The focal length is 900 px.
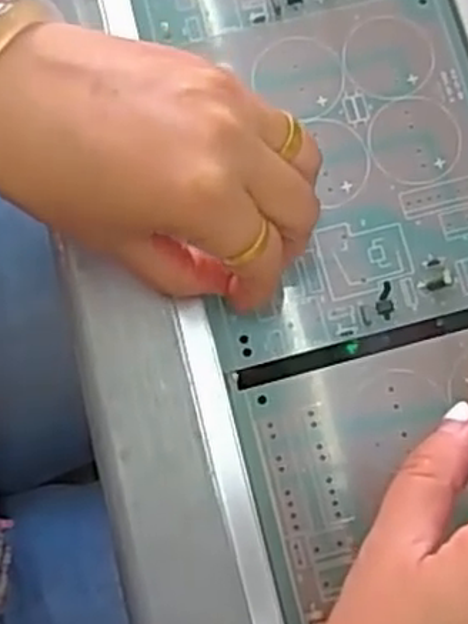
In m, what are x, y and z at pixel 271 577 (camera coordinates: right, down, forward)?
(0.014, 0.089, 0.310)

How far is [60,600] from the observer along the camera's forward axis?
1.522 feet

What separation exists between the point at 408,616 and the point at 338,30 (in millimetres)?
222

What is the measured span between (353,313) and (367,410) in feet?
0.116

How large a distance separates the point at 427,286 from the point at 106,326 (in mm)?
116

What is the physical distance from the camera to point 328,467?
0.318 meters

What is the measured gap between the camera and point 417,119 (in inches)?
13.42

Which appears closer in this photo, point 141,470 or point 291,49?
point 141,470

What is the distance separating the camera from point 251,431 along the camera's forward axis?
0.322 metres

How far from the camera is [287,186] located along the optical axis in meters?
0.286

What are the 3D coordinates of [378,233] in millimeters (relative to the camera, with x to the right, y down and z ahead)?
(54, -29, 332)

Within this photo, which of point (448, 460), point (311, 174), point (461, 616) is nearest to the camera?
point (461, 616)

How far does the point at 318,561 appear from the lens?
0.311 meters

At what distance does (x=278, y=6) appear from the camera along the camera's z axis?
35.1 cm

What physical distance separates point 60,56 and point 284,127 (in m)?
0.072

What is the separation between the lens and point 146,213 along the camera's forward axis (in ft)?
0.863

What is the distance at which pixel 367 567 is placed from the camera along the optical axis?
248 millimetres

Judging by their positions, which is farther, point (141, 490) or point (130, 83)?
point (141, 490)

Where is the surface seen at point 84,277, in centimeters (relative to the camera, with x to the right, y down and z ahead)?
(-5.2, -1.3, 32.8)

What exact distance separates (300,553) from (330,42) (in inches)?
7.56

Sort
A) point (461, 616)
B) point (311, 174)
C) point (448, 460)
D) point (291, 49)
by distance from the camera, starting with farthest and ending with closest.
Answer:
point (291, 49) > point (311, 174) > point (448, 460) > point (461, 616)

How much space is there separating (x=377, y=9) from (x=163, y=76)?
0.124 metres
